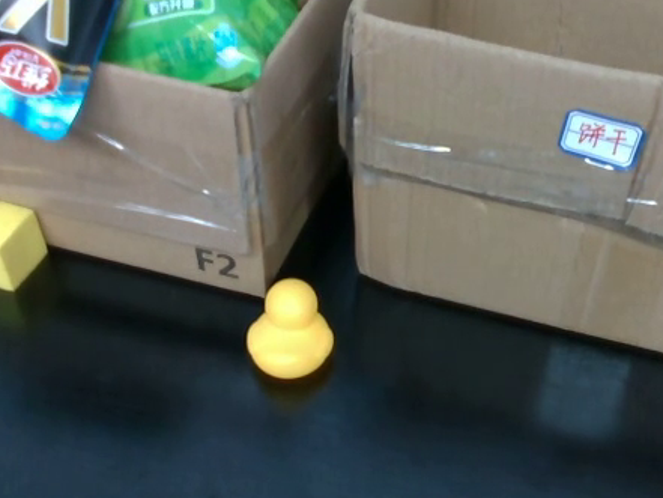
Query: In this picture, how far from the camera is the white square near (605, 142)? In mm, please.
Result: around 436mm
